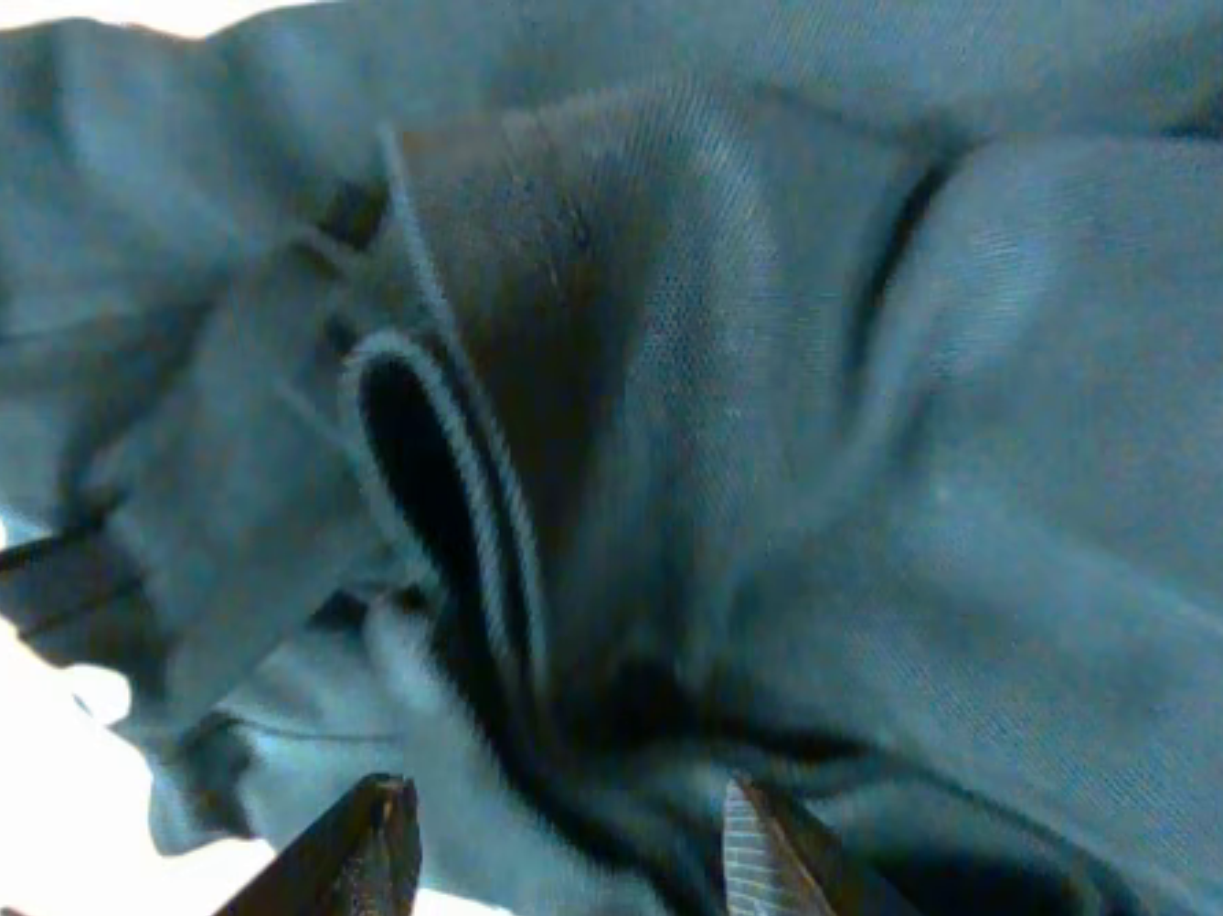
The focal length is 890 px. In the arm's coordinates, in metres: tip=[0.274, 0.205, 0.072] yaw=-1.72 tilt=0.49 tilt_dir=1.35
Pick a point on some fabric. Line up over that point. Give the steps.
Fabric: at (648, 396)
Spot straight below the gripper: (751, 578)
Gap right in the image: about -0.016 m
Gap up in the image: about 0.031 m
Image right, in the arm's axes = (cos(yaw), sin(yaw)) = (cos(-1.72), sin(-1.72)) = (-0.149, -0.989)
Image up, in the arm's axes = (-sin(yaw), cos(yaw)) = (0.989, -0.149)
Move = gap right * image right + gap up * image up = -0.016 * (-0.149, -0.989) + 0.031 * (0.989, -0.149) = (0.033, 0.011) m
Target = tip + move = (0.274, 0.205) + (0.033, 0.011) = (0.307, 0.216) m
Length of the move = sqrt(0.033^2 + 0.011^2) = 0.035 m
Lined up already (within 0.02 m)? 0.035 >= 0.02, so no
